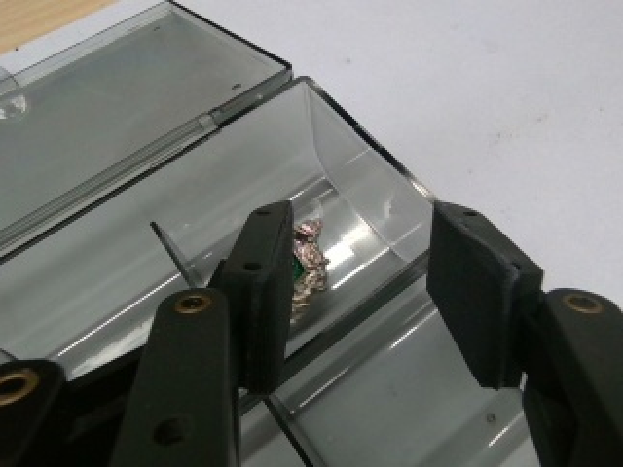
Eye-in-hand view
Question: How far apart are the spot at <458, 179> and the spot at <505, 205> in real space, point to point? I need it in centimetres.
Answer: approx. 1.9 cm

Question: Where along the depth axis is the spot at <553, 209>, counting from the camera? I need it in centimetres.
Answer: approx. 14.6 cm

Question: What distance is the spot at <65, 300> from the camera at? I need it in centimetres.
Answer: approx. 14.3 cm

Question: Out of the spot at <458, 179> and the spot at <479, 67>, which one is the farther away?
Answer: the spot at <479, 67>

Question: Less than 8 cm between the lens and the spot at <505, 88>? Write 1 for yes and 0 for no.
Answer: 0

